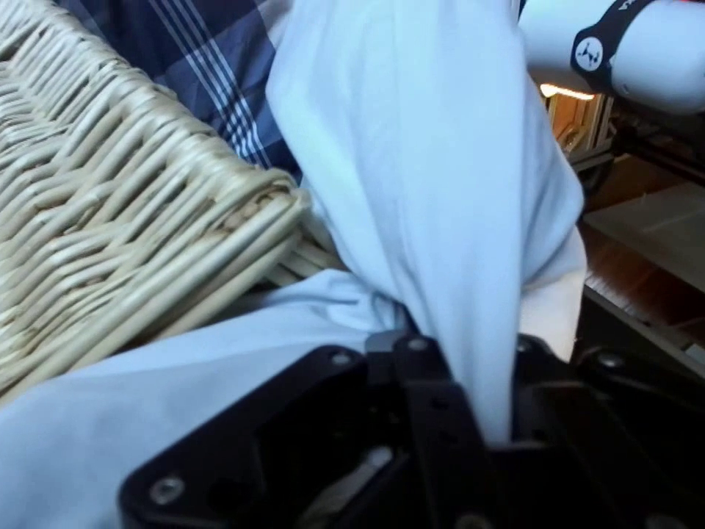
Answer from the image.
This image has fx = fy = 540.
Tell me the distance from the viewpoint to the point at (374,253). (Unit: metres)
0.154 m
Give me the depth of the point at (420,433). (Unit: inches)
3.5 in
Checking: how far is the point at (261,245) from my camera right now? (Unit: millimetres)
180 mm
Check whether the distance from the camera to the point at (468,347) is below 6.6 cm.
no
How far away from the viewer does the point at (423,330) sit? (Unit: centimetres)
13.9 cm
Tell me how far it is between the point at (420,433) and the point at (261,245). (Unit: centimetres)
10.5 cm
